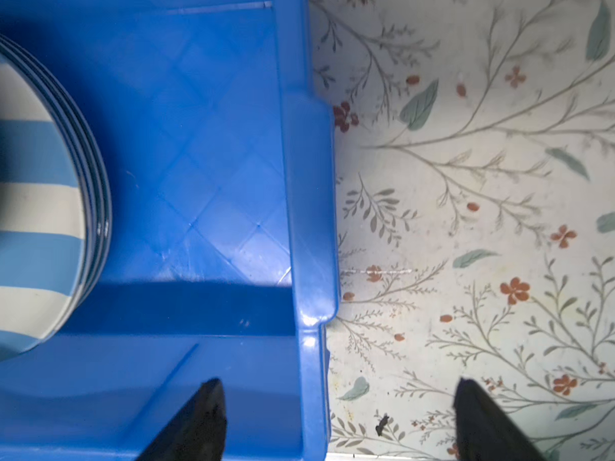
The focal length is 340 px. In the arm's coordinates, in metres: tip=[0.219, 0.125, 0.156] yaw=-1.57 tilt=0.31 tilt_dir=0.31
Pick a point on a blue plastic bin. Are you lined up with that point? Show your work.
Blue plastic bin: at (156, 3)
Going straight down, the gripper lands at: (359, 243)
Error right in the picture ≈ -0.121 m
Error up in the picture ≈ 0.142 m
Picture right, in the arm's axes = (cos(yaw), sin(yaw)) = (cos(-1.57), sin(-1.57)) = (0.001, -1.000)
Picture up, in the arm's axes = (-sin(yaw), cos(yaw)) = (1.000, 0.001)
Move = error right × picture right + error up × picture up = -0.121 × (0.001, -1.000) + 0.142 × (1.000, 0.001) = (0.142, 0.121) m
New position = tip + move = (0.219, 0.125) + (0.142, 0.121) = (0.361, 0.246) m
Distance to move = √(0.142² + 0.121²) = 0.187 m
Lined up (within 0.02 m)? 0.187 ≥ 0.02, so no
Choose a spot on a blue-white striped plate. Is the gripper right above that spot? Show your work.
Blue-white striped plate: at (8, 304)
Going straight down, the gripper lands at: (359, 243)
Error right in the picture ≈ -0.224 m
Error up in the picture ≈ -0.031 m
Picture right, in the arm's axes = (cos(yaw), sin(yaw)) = (cos(-1.57), sin(-1.57)) = (0.001, -1.000)
Picture up, in the arm's axes = (-sin(yaw), cos(yaw)) = (1.000, 0.001)
Move = error right × picture right + error up × picture up = -0.224 × (0.001, -1.000) + (-0.031) × (1.000, 0.001) = (-0.031, 0.224) m
New position = tip + move = (0.219, 0.125) + (-0.031, 0.224) = (0.188, 0.349) m
Distance to move = √((-0.031)² + 0.224²) = 0.226 m
Lined up (within 0.02 m)? 0.226 ≥ 0.02, so no
